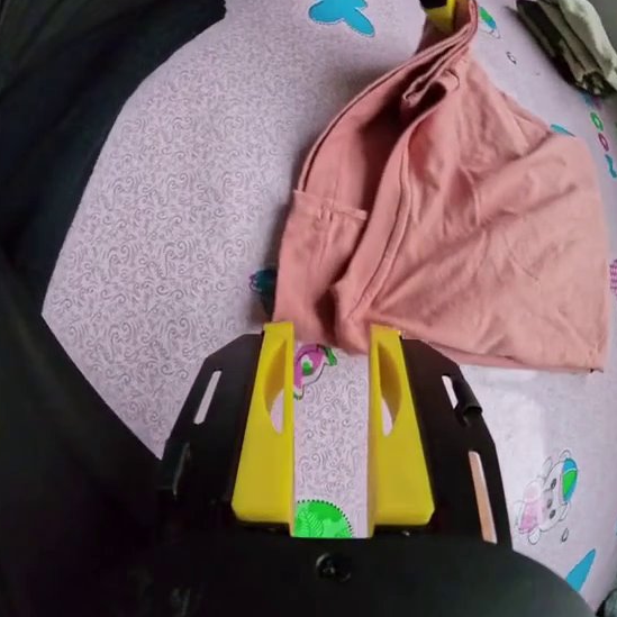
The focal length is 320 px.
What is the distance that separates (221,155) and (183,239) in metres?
0.09

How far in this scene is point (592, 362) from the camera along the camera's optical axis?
364 millimetres

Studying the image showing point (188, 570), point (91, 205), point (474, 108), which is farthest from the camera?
point (474, 108)

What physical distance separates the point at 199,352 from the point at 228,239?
0.10 m

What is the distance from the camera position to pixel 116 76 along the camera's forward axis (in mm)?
233

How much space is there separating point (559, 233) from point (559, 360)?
0.18 meters

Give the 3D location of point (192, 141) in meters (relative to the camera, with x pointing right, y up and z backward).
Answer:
(-0.117, 0.167, -0.282)

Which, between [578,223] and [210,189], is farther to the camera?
[578,223]

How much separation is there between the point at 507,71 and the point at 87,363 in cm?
79.5

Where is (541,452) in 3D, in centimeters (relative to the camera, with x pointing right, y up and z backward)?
(36.0, -22.2, -37.6)

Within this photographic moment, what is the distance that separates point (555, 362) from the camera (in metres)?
0.34

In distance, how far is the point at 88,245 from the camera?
0.25 m

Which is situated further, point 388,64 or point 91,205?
point 388,64

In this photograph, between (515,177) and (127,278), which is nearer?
(127,278)

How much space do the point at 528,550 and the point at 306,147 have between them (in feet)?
2.31

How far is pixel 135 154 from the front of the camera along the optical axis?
265mm

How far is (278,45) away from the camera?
1.037 feet

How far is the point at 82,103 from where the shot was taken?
0.710 ft

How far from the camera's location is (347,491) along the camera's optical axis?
0.29m

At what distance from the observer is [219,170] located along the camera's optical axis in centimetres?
28.7

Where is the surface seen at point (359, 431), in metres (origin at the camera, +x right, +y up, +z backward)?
(0.050, -0.122, -0.297)

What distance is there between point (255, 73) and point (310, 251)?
235 millimetres

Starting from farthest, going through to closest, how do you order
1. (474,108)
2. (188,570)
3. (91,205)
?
(474,108) → (91,205) → (188,570)
